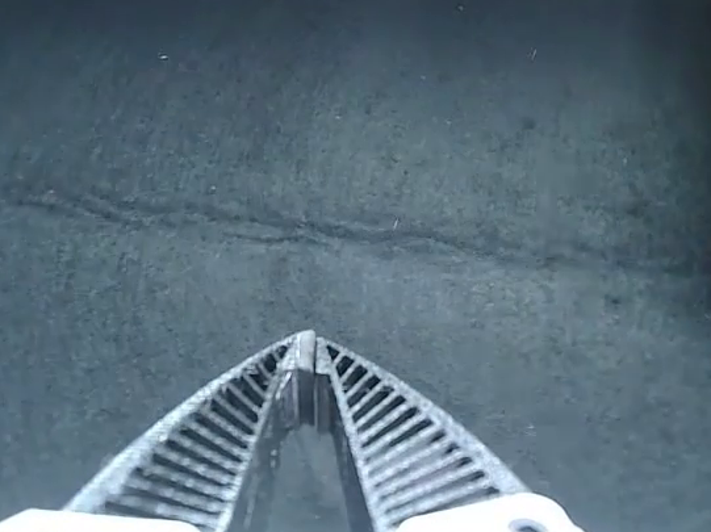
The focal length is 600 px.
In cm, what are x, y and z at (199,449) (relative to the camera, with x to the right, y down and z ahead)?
(-2.4, 2.8, 9.2)

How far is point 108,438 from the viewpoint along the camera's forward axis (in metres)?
0.223

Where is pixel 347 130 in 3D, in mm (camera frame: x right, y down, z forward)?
(-4, -65, 284)

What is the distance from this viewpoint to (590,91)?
288mm

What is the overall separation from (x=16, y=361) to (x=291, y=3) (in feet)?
0.743

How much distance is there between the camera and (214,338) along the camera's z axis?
0.239 metres

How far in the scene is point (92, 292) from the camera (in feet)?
0.825

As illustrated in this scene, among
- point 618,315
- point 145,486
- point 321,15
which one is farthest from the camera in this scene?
point 321,15

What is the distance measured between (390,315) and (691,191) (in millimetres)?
143

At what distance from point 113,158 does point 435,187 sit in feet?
0.501

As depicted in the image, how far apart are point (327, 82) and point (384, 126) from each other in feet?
0.135

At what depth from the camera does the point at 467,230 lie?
256mm

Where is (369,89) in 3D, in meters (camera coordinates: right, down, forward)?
(0.007, -0.088, 0.296)

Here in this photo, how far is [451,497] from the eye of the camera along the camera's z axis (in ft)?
0.262

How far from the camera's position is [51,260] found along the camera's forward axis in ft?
0.852

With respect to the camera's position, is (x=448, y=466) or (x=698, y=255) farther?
(x=698, y=255)

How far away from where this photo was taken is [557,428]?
0.217 meters

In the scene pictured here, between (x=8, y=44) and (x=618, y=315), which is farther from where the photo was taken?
(x=8, y=44)

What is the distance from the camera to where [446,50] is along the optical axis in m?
0.305

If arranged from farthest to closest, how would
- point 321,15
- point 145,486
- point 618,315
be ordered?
point 321,15 → point 618,315 → point 145,486

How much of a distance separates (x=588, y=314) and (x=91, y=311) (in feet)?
0.658

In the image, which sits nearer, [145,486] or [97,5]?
[145,486]

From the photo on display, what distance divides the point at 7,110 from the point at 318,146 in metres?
0.162
